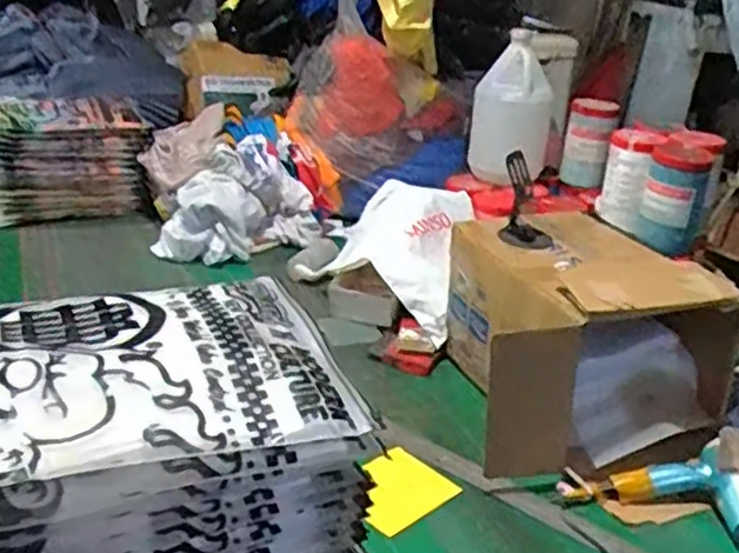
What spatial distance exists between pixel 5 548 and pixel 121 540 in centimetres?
7.3

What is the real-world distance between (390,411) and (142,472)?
702mm

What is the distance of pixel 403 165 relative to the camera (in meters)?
1.916

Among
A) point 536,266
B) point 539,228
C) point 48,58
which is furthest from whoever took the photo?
point 48,58

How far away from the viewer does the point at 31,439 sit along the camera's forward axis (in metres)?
0.521

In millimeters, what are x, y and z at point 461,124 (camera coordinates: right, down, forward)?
(220, -363, 1882)

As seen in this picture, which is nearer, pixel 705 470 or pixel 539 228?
pixel 705 470

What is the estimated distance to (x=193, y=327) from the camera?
2.139 ft

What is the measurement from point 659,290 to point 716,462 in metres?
0.227

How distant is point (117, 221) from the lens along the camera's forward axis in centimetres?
179.5

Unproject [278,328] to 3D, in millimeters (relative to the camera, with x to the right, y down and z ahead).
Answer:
(-77, 44, 682)

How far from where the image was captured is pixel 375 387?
1.229 m

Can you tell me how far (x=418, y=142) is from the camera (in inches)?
74.73

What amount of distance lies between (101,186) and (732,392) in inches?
53.32

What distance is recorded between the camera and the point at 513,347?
972 mm

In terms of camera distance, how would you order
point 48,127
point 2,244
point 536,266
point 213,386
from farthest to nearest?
point 2,244 → point 48,127 → point 536,266 → point 213,386

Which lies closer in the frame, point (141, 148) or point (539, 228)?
point (539, 228)

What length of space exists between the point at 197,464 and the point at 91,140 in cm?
137.8

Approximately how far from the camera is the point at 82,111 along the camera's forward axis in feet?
5.817

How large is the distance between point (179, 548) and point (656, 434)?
0.698m

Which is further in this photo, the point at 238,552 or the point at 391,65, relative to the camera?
the point at 391,65

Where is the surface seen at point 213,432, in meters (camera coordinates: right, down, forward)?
(-0.107, 0.107, 0.554)

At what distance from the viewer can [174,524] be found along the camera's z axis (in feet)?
1.883
